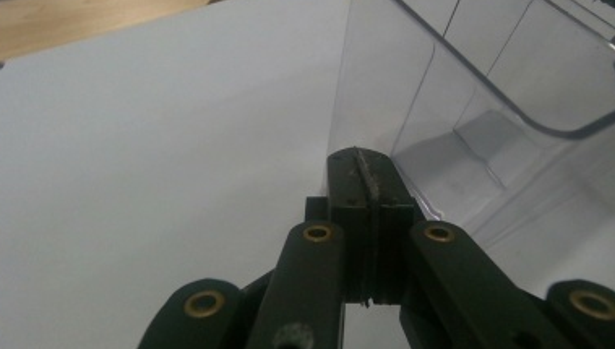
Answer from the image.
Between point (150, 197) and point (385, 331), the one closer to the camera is point (385, 331).
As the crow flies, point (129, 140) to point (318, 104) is 4 inches.
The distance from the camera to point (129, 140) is 7 inches.
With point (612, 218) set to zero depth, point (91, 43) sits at 2 inches.
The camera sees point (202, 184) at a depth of 6 inches.
